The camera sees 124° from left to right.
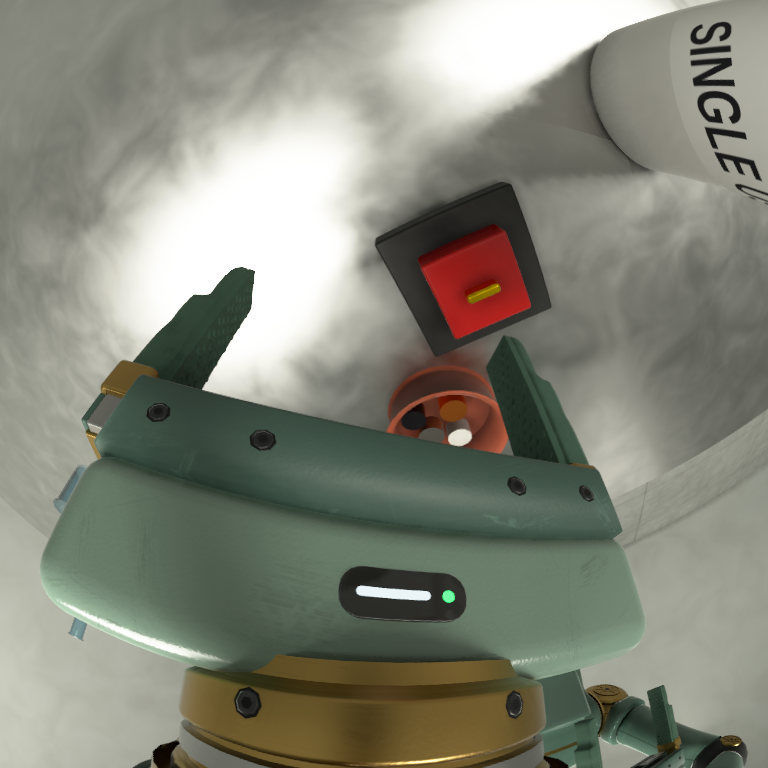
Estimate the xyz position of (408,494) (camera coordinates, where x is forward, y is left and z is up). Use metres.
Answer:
(0.059, -0.004, -0.019)

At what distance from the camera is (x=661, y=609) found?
5.913 ft

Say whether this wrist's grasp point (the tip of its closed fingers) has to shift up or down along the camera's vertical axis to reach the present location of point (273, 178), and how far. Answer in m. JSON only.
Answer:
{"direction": "up", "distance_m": 0.098}

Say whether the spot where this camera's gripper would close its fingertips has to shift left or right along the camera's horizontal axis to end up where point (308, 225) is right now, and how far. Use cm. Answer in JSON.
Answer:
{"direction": "left", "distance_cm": 4.5}

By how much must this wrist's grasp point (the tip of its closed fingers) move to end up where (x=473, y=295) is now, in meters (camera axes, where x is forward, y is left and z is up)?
(0.034, -0.051, 0.020)

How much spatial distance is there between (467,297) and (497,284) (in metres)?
0.018

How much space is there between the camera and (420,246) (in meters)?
0.197

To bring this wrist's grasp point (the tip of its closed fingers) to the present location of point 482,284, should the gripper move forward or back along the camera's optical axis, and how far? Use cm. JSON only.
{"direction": "forward", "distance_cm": 3.7}

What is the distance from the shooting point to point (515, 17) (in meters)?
0.119

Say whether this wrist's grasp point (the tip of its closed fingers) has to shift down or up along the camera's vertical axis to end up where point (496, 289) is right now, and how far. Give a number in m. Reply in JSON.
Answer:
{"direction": "up", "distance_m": 0.024}

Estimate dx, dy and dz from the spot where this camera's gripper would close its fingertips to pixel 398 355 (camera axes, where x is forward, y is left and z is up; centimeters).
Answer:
(11.3, -1.3, -0.6)

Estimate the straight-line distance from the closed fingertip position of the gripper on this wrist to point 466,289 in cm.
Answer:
7.0

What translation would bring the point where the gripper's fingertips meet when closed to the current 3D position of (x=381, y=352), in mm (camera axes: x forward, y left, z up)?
(111, 0, -4)

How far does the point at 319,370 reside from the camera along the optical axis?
0.270m

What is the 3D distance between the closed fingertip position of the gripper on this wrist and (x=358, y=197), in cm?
9.8

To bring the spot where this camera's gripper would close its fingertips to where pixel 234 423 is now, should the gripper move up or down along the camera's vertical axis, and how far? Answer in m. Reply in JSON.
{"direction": "down", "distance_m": 0.035}

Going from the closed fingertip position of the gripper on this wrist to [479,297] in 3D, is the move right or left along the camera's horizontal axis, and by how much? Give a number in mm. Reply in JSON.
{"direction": "right", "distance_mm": 54}

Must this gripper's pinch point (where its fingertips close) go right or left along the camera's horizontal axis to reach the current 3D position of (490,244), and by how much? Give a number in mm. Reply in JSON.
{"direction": "right", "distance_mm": 60}
